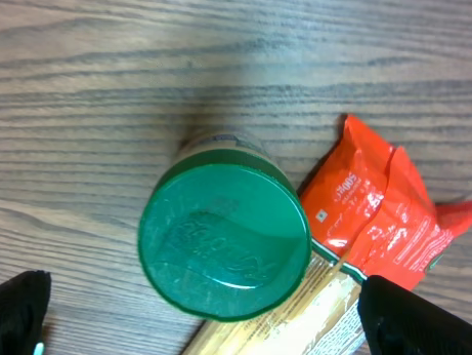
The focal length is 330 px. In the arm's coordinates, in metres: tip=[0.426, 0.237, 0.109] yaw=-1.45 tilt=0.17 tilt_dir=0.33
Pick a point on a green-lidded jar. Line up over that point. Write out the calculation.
Green-lidded jar: at (224, 240)
Where the gripper would land: (204, 263)
Offset right in the image ≈ 0.006 m
Offset up in the image ≈ 0.008 m
Image right, in the arm's axes = (cos(yaw), sin(yaw)) = (cos(-1.45), sin(-1.45)) = (0.121, -0.993)
Image up, in the arm's axes = (-sin(yaw), cos(yaw)) = (0.993, 0.121)
Move = offset right × image right + offset up × image up = 0.006 × (0.121, -0.993) + 0.008 × (0.993, 0.121) = (0.009, -0.005) m
Goal = tip + move = (0.426, 0.237) + (0.009, -0.005) = (0.435, 0.232) m
Distance to move = √(0.009² + (-0.005)²) = 0.010 m
Lined up already (within 0.02 m)? 0.010 < 0.02, so yes
